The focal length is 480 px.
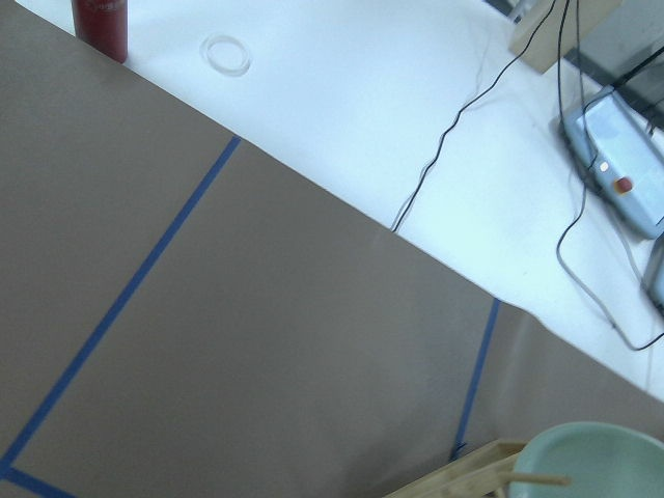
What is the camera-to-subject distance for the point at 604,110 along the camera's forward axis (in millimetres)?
1065

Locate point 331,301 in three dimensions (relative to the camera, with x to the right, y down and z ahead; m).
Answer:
(-0.001, 0.060, 0.570)

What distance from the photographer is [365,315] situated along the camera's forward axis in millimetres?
582

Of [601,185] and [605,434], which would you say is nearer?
[605,434]

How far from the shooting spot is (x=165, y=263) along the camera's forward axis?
50.7 cm

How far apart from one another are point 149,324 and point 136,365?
42 millimetres

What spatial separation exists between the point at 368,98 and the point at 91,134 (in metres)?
0.470

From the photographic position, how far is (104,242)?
1.609 feet

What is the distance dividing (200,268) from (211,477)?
20.9 centimetres

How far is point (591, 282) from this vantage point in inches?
36.32

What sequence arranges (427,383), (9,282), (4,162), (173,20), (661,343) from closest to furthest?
1. (9,282)
2. (4,162)
3. (427,383)
4. (173,20)
5. (661,343)

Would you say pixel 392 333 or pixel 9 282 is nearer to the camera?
pixel 9 282

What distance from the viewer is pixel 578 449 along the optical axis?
1.602 ft

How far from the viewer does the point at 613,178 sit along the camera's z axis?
1005 mm

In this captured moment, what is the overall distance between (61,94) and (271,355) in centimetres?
36.4

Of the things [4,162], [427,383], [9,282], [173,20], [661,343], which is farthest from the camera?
[661,343]

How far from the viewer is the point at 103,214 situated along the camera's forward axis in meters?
0.499

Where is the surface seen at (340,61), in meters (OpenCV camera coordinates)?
(0.015, -0.325, 0.825)

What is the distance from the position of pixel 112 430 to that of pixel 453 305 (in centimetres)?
42.3

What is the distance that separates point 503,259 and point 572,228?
0.680ft

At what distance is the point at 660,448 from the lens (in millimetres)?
478

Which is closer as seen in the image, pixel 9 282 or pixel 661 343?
pixel 9 282

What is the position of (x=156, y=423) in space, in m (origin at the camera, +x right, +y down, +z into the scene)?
(-0.166, 0.163, 0.453)
